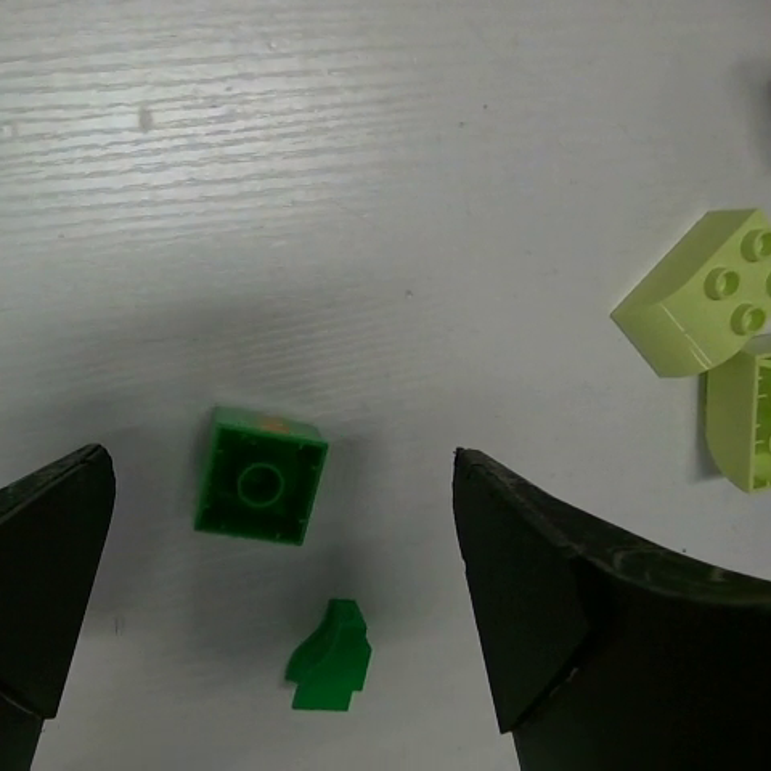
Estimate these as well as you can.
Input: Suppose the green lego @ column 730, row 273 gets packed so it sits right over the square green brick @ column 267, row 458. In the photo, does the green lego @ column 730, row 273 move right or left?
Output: Left.
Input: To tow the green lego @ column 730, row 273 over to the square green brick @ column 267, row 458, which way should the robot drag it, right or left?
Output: Left.
